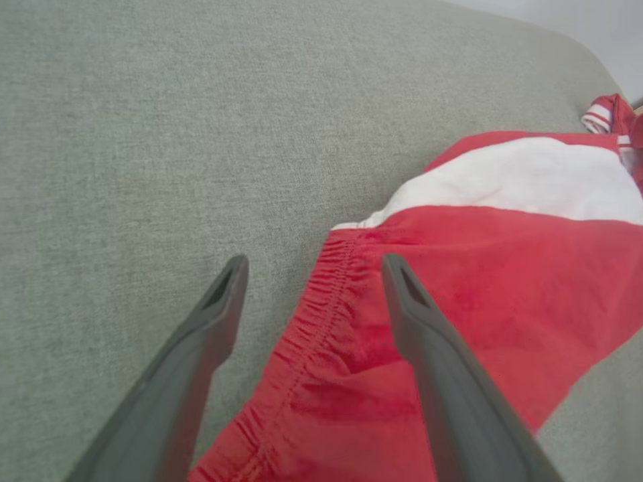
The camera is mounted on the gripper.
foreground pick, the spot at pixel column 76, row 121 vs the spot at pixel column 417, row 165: the spot at pixel column 76, row 121
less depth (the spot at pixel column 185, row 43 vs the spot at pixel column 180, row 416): the spot at pixel column 180, row 416
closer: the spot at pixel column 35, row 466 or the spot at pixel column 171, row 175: the spot at pixel column 35, row 466
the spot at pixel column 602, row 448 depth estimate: 8.1 inches
